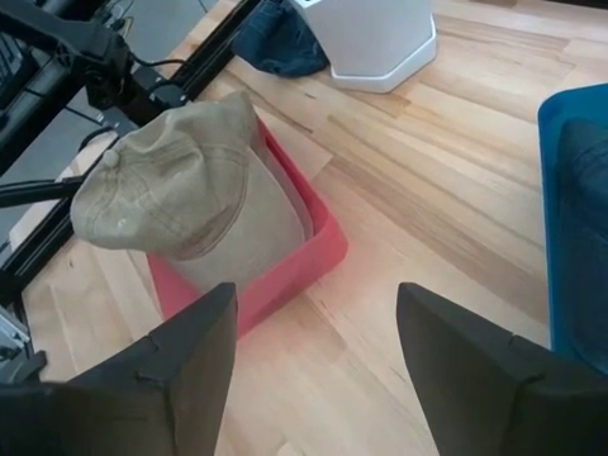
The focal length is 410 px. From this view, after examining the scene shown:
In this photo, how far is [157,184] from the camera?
0.360m

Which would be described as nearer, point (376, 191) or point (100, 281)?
point (376, 191)

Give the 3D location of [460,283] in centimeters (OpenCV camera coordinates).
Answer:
(12.8, 4.5, 34.5)

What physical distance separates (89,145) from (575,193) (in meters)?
0.767

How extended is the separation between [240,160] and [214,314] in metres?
0.319

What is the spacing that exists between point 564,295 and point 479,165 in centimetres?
14.0

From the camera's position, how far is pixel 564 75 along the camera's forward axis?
1.270 ft

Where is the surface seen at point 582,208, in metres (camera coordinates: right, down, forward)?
(0.183, -0.013, 0.279)

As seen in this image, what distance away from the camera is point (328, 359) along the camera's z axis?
14.38 inches

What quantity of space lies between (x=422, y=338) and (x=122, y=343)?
480 mm

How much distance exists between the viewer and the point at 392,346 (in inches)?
13.60

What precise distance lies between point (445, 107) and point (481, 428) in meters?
0.409

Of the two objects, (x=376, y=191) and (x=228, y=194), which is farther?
(x=376, y=191)

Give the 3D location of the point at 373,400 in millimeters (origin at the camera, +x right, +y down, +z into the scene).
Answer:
(55, 139, 333)

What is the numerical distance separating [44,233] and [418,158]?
607 millimetres

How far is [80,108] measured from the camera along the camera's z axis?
85.2 centimetres

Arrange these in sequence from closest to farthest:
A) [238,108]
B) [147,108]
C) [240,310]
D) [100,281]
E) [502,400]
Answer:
[502,400] < [240,310] < [238,108] < [100,281] < [147,108]

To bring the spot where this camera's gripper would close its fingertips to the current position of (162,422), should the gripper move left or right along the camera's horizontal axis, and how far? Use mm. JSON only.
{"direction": "left", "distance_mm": 24}

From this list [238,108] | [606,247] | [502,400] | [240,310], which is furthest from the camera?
[238,108]

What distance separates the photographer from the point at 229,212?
377mm

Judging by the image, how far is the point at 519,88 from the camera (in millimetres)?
402

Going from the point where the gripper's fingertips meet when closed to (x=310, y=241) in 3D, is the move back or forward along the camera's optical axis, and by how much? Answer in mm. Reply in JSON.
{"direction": "forward", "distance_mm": 238}

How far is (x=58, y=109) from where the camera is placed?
2.856ft

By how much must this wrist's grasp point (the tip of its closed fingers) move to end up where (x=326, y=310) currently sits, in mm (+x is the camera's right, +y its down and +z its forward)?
(15, 58, 277)

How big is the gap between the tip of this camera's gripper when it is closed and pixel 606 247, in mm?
245

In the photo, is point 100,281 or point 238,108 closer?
point 238,108

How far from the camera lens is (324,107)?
1.677ft
